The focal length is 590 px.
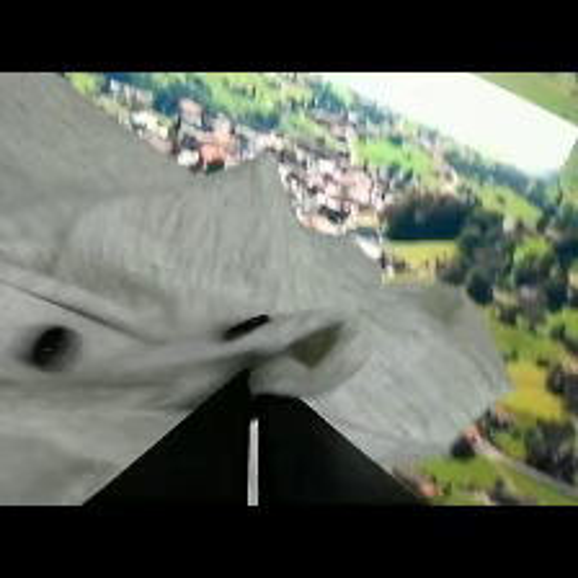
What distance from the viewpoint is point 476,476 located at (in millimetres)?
426

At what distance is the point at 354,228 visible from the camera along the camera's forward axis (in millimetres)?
398

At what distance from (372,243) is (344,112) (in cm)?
8.8

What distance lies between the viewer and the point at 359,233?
0.399 m

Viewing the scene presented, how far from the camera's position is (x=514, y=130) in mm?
392

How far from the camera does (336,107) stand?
0.389 m

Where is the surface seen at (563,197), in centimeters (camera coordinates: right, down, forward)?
(21.1, -8.3, 39.9)

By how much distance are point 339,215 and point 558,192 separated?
14.8 centimetres

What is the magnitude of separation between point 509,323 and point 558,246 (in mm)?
61

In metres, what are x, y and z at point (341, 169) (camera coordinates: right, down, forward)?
(0.061, -0.101, 0.394)

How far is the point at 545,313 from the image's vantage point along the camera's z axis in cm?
41.0

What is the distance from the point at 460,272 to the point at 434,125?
9.9 centimetres

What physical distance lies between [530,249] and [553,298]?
1.50 inches

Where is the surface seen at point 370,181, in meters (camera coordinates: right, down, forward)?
(0.080, -0.093, 0.395)

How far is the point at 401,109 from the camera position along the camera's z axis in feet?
1.278

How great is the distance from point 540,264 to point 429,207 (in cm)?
8.7

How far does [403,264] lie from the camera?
1.320 feet

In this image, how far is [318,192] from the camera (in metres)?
0.395
